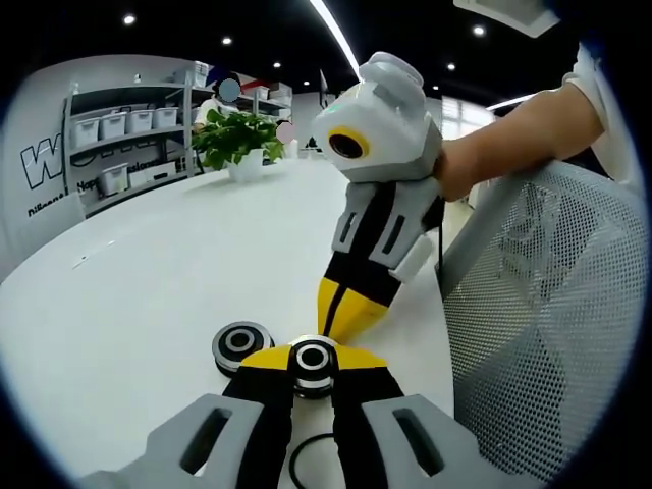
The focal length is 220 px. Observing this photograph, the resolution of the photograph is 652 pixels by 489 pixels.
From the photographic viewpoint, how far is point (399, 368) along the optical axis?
0.128 m

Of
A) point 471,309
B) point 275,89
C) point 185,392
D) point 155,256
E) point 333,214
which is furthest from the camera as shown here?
point 275,89

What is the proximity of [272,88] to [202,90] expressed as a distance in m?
2.397

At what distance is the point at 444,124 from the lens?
4.372m

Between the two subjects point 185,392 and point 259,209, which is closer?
point 185,392

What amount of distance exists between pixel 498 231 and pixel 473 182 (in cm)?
7.5

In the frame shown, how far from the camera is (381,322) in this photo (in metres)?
0.170

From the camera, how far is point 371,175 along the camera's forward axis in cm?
14.6

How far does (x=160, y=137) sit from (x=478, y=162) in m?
2.823

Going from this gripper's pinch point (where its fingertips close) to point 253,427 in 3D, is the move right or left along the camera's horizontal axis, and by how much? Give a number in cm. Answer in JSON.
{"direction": "left", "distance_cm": 2.3}

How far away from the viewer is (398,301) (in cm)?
19.4

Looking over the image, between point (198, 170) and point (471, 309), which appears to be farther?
point (198, 170)

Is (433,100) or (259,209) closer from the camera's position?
(259,209)

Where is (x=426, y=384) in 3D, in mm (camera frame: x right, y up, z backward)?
(73, -93, -113)

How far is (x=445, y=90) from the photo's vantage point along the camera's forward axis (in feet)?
12.271

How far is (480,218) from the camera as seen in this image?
0.207 meters

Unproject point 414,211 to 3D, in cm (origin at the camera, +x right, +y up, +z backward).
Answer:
(5.8, 2.3, -12.2)

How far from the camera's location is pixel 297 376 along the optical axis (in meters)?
0.107

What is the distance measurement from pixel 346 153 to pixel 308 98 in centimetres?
625.7

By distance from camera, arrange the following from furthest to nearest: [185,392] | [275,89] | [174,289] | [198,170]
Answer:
1. [275,89]
2. [198,170]
3. [174,289]
4. [185,392]

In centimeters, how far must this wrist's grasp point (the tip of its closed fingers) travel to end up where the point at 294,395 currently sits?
3.8

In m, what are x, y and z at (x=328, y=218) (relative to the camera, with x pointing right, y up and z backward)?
(0.016, 0.056, -0.395)

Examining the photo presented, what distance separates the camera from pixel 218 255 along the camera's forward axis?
0.267 meters

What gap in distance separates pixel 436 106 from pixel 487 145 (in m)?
6.292

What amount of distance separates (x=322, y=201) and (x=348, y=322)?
404 mm

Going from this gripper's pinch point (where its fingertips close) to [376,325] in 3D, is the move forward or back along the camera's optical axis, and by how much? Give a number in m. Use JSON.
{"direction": "forward", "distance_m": 0.052}

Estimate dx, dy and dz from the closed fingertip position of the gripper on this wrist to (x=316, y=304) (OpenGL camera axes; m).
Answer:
(-0.007, 0.009, -0.076)
